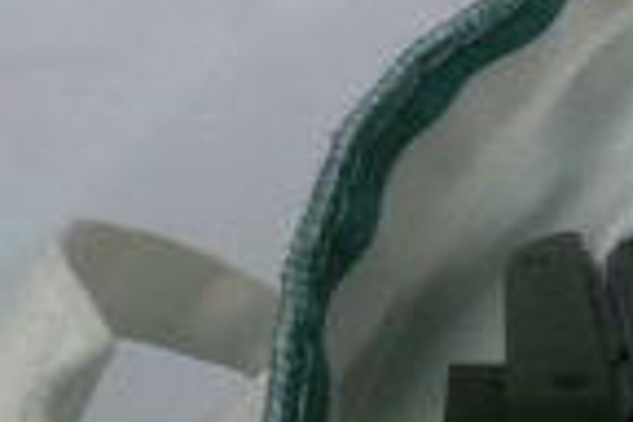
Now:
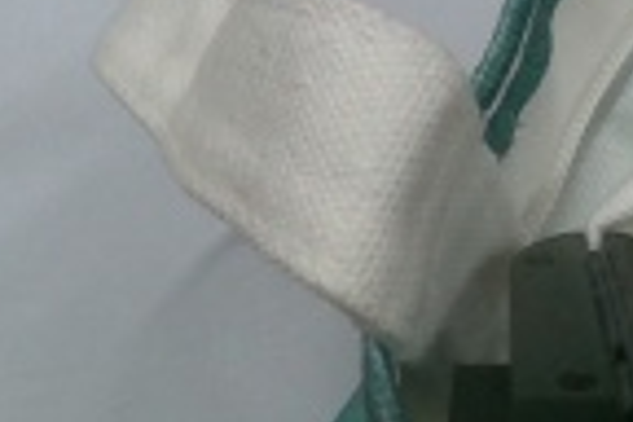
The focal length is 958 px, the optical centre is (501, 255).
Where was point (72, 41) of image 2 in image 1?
out of view
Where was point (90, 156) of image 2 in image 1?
out of view
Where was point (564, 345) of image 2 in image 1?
on the gripper
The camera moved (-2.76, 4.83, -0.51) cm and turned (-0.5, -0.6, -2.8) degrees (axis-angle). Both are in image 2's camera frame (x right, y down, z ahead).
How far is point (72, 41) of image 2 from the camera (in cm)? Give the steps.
Match in image 1: out of view, so can't triangulate
Estimated depth ≈ 26.9 cm
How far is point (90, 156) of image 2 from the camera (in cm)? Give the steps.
Match in image 1: out of view, so can't triangulate
Estimated depth ≈ 25.3 cm
